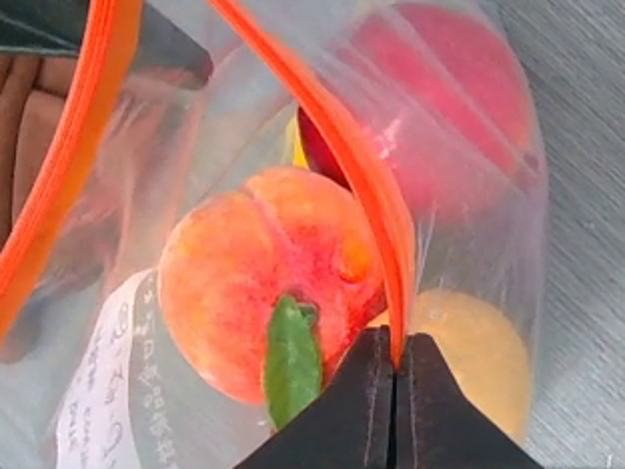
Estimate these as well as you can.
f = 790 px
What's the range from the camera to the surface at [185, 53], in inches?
Close to 6.9in.
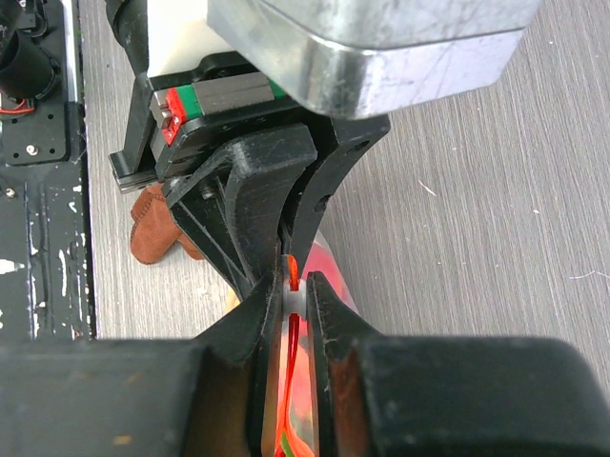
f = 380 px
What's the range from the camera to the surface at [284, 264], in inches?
Close to 5.8in.
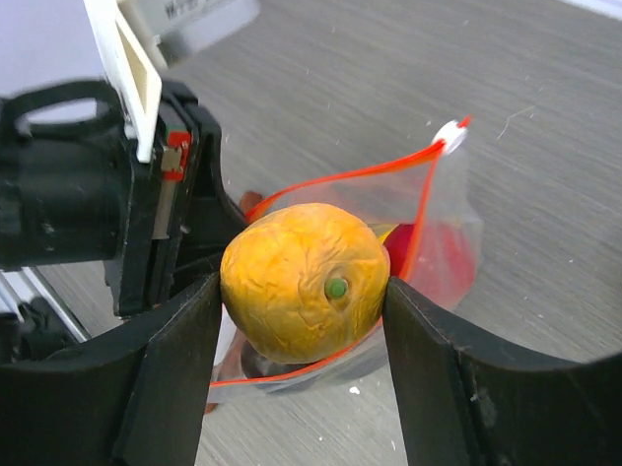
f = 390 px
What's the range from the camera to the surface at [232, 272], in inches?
Close to 5.0in.
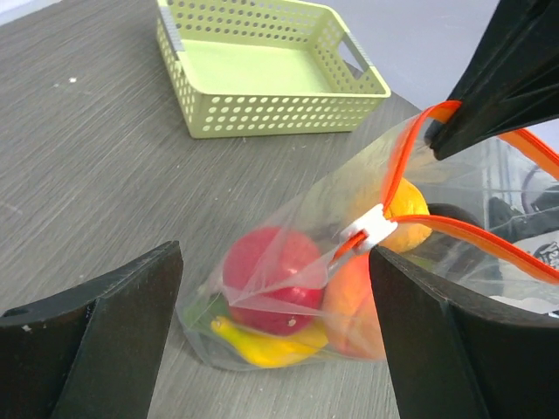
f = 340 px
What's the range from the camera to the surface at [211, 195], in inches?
Close to 15.2in.
